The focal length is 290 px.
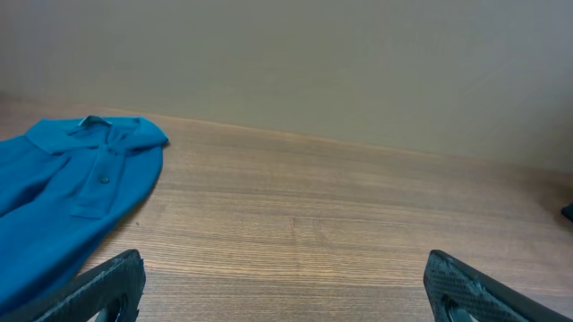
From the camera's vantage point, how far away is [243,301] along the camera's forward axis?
0.892 feet

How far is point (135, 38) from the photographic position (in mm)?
514

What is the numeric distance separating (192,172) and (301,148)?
0.227m

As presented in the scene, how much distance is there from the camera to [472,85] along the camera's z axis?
0.613 metres

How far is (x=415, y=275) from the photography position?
34.2 centimetres

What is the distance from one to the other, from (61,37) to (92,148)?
0.825 ft

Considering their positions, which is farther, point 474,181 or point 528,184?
point 528,184

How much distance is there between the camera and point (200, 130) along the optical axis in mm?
567

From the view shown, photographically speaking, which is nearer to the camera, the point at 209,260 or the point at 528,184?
the point at 209,260

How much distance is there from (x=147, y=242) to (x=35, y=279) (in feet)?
0.313

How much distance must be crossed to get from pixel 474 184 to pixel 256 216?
0.476 metres

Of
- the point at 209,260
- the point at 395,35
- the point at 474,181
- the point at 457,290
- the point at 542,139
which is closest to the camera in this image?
the point at 457,290

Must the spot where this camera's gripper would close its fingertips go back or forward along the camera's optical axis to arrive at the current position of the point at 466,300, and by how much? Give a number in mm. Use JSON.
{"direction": "back", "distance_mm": 21}

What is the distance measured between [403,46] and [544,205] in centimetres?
42.7

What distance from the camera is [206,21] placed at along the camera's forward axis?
0.509 m

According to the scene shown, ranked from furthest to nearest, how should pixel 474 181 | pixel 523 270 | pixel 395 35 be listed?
pixel 474 181 → pixel 395 35 → pixel 523 270

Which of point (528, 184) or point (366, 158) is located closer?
point (366, 158)

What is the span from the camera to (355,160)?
581 mm

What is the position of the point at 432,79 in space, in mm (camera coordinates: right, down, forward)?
(303, -171, 599)

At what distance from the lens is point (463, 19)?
0.540 m

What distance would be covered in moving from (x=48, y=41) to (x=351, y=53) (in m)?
0.546

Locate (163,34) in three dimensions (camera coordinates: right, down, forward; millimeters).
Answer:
(-221, -227, 515)

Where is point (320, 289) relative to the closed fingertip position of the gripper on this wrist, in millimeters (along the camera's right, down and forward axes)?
(35, 99, 206)

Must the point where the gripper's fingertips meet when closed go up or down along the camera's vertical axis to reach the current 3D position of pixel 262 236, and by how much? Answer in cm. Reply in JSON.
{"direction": "down", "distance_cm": 5.7}

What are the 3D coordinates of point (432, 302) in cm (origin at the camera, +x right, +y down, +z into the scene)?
(4.6, 4.4, 9.0)

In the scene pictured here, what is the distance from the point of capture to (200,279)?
0.931ft

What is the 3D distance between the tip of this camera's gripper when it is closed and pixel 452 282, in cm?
4.9
